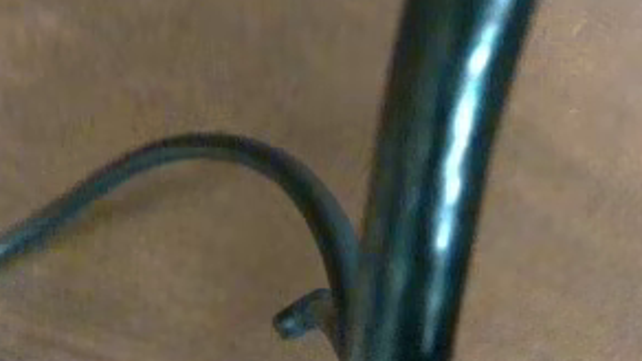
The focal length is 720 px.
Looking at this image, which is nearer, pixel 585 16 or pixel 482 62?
pixel 482 62

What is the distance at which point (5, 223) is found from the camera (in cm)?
20.9

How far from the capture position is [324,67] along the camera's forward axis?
24.6cm

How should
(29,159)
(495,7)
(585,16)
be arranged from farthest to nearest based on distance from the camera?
(585,16) → (29,159) → (495,7)

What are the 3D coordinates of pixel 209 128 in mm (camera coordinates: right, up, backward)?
(-34, 16, -231)

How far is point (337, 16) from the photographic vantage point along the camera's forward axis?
251 millimetres

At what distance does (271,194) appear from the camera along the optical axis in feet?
0.762

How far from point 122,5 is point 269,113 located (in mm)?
54

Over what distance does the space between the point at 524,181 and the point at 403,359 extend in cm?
22.1

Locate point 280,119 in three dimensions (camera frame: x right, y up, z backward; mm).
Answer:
(-13, 19, -238)

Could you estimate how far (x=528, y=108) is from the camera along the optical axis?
0.266 meters

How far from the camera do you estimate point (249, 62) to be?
0.239 metres

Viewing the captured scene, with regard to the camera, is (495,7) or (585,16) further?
(585,16)

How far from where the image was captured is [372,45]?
0.252m

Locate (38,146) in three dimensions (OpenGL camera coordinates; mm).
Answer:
(-81, 9, -216)

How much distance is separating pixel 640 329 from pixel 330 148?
0.458 feet

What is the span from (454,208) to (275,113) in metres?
0.192

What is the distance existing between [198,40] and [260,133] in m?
0.034

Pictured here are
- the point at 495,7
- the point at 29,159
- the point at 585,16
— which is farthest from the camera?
the point at 585,16

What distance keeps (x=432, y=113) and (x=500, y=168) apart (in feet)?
0.714

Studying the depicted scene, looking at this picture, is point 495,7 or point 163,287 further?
point 163,287

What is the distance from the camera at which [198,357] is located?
0.216 meters

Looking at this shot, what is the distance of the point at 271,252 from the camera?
0.751ft
